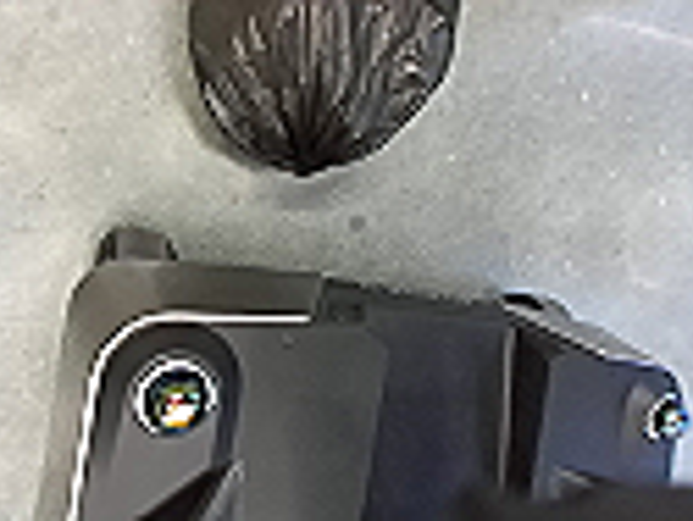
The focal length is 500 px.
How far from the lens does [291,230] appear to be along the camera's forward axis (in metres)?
0.65

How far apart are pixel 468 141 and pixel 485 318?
328 mm

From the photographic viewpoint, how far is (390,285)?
2.443 ft

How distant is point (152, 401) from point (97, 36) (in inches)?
16.53

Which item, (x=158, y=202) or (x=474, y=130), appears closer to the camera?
(x=158, y=202)

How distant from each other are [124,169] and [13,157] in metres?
0.11

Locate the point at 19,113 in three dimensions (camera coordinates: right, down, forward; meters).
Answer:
(-0.349, -0.157, 0.513)

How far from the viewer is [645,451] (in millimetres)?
595

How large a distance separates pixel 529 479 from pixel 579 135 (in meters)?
0.60

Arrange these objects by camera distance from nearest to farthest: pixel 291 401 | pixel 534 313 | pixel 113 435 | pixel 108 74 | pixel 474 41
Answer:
pixel 113 435 < pixel 291 401 < pixel 108 74 < pixel 534 313 < pixel 474 41

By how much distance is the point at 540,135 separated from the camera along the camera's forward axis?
840mm

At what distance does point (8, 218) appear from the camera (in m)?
0.53

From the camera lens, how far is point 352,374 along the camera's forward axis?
1.343 ft

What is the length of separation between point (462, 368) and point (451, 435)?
6.7cm

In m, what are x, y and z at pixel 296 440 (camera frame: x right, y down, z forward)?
(-0.039, 0.140, 0.388)

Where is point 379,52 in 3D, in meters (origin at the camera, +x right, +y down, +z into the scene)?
(0.029, -0.188, 0.458)

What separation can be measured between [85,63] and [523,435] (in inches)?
24.00

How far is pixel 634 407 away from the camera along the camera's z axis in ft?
1.90

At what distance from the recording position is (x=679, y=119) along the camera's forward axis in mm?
979

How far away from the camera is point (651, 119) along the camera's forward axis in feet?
3.11

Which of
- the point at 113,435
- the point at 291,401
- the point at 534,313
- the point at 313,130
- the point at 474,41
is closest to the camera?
the point at 113,435

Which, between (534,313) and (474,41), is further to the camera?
(474,41)

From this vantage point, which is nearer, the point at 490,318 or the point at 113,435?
the point at 113,435
